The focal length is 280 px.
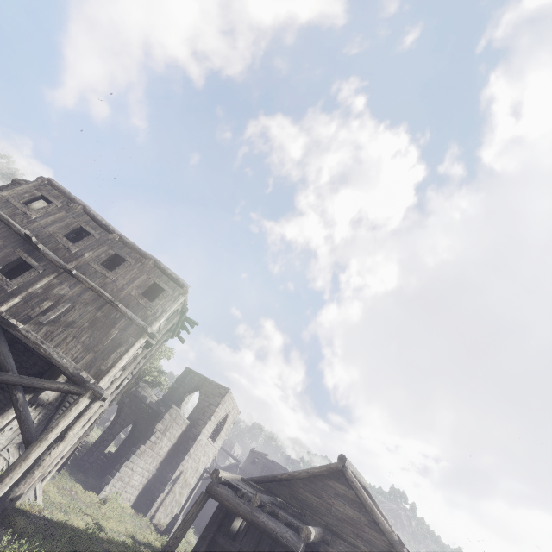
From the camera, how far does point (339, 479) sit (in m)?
12.6

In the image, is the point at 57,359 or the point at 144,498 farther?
the point at 144,498

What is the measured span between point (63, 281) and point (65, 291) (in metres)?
0.53

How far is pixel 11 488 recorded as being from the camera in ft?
32.3

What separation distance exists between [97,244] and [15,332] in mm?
4867

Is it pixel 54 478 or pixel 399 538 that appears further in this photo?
pixel 54 478

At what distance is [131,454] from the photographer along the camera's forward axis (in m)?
20.1

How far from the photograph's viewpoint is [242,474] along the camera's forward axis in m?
36.8

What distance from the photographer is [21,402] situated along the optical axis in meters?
9.57

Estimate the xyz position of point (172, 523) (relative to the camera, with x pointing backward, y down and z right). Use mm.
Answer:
(-22203, 19948, -8361)

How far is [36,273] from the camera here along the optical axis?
38.0 feet

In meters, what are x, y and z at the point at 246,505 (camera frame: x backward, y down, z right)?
(-11.00, 9.16, -1.19)

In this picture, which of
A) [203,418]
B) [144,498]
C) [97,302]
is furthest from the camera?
[203,418]

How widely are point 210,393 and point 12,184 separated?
2295 cm

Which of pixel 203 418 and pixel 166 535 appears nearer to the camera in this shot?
pixel 166 535

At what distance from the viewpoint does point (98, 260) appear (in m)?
12.9

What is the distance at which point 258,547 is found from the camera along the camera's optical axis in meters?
11.4

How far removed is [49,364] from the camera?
12070 millimetres

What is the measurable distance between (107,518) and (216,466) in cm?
3145

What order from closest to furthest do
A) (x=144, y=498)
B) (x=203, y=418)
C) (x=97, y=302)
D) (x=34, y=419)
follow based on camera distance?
1. (x=97, y=302)
2. (x=34, y=419)
3. (x=144, y=498)
4. (x=203, y=418)

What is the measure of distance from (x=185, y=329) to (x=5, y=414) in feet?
27.5

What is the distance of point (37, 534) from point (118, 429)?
1380 centimetres

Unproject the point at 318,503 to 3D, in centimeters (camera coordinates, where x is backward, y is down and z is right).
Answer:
(-1226, 1009, 190)
